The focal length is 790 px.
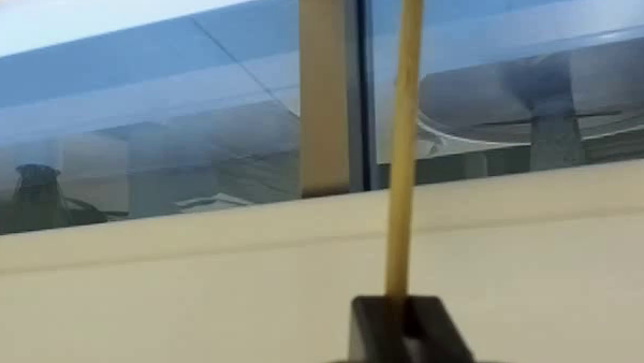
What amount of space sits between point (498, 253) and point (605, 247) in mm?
74

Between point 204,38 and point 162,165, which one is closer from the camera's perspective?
point 204,38

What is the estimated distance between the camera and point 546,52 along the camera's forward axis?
891mm

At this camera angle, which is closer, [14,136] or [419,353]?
[419,353]

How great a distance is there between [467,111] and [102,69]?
0.575 meters

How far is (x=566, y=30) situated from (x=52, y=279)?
569 mm

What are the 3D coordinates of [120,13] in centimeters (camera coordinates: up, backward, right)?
(16.2, -76.9, -19.6)

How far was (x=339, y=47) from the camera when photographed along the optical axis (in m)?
0.744

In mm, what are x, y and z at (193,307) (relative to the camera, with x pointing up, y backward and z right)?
(-111, -679, -113)

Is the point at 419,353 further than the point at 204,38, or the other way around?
the point at 204,38

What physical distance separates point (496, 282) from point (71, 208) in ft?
2.885

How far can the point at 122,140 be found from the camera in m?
1.154

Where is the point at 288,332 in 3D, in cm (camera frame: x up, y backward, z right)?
(-12.5, -64.5, -2.8)

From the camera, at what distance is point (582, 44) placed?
87.2 centimetres

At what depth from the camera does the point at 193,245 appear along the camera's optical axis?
69.5cm

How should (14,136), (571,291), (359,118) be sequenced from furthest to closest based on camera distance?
(14,136) → (359,118) → (571,291)

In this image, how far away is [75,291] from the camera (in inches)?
28.46

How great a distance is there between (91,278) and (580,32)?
54.6 cm

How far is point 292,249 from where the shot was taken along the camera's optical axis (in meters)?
0.664

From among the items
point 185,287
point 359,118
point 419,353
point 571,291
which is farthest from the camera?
point 359,118

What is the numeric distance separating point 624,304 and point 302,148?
0.300 meters

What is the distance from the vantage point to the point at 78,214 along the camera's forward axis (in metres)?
1.277

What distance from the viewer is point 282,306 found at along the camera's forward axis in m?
0.653
